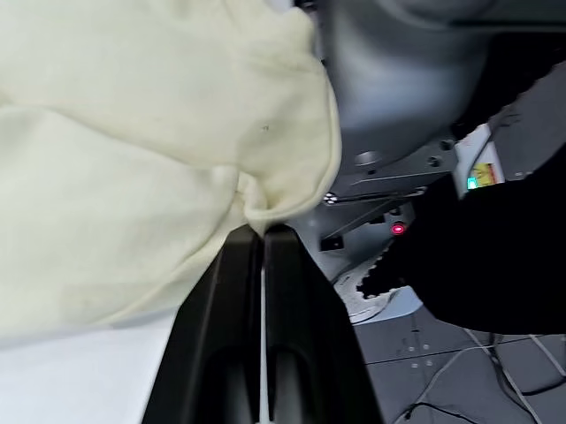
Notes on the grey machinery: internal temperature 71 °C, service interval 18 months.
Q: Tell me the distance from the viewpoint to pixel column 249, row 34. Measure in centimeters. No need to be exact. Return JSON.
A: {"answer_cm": 12}
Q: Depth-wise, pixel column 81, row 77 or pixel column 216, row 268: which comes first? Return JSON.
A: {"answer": "pixel column 216, row 268"}
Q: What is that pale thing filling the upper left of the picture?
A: It's a piece of cream-coloured fabric with some folds in it.
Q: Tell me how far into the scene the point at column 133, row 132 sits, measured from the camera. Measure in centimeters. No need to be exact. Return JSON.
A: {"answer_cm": 11}
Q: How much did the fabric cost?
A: The photo can't tell me that.
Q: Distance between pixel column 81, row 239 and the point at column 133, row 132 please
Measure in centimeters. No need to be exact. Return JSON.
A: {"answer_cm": 5}
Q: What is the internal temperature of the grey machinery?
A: 71 °C
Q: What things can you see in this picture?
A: I can see cream fabric, black gripper fingers, grey machinery with a small red light, some cables and a grey floor.
